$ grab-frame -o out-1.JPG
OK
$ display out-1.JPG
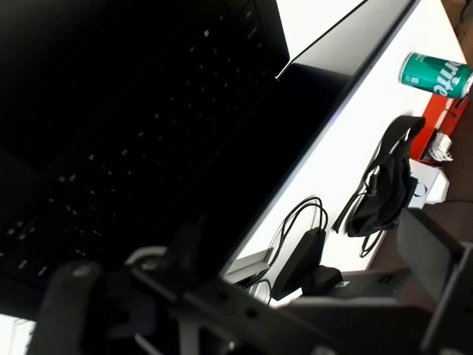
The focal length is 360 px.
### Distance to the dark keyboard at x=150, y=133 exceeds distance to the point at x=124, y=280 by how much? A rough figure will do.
The dark keyboard at x=150, y=133 is farther by 18 centimeters.

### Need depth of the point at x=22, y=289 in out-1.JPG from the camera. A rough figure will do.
Around 26 centimeters.

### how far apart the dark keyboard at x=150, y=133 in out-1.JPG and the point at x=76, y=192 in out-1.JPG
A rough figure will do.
~7 centimeters

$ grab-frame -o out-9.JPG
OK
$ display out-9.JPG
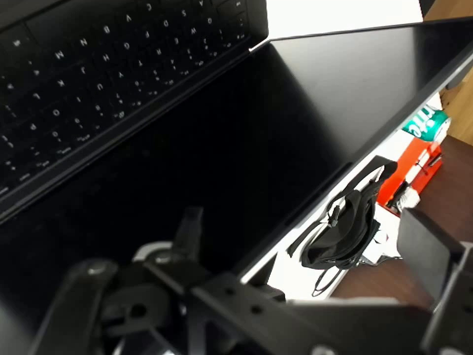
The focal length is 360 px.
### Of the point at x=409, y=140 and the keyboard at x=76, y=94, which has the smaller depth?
Should be the keyboard at x=76, y=94.

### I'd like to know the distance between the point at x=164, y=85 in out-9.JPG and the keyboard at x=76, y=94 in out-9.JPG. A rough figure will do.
My estimate is 8 centimeters.

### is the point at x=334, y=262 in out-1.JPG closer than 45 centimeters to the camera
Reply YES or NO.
NO

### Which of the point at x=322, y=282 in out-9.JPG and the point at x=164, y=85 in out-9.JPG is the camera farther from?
The point at x=322, y=282 in out-9.JPG is the more distant one.

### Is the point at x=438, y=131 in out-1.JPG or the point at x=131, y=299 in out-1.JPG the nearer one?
It's the point at x=131, y=299 in out-1.JPG.

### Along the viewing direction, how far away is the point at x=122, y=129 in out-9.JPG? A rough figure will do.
I'd say 31 centimeters.

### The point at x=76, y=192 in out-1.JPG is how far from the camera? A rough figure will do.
That's 26 centimeters.

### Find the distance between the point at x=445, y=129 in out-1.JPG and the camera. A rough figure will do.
Maybe 127 centimeters.

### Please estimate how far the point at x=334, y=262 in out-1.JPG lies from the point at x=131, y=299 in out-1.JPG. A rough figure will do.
Looks like 106 centimeters.

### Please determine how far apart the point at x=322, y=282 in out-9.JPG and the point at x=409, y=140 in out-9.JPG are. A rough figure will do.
That's roughly 61 centimeters.

